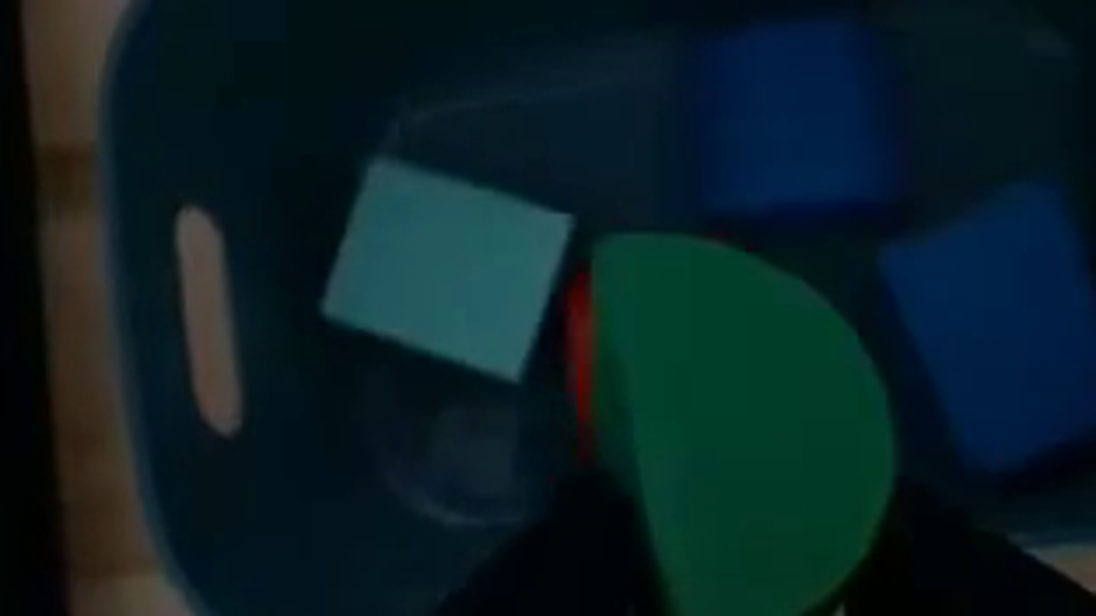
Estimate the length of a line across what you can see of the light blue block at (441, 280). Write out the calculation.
Actual span ≈ 2.9 cm
Endpoints: (417, 352), (474, 186)
Apparent span = √((474 − 417)² + (352 − 186)²) = 176 px
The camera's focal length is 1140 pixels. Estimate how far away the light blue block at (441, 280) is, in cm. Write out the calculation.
Distance = focal length × actual span ÷ apparent span = 1140 × 2.9 ÷ 176 = 18.8 cm
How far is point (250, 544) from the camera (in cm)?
15.9
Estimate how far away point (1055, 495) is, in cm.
16.7
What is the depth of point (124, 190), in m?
0.15
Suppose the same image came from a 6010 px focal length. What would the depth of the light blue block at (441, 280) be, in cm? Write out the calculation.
Distance = focal length × actual span ÷ apparent span = 6010 × 2.9 ÷ 176 = 99.0 cm
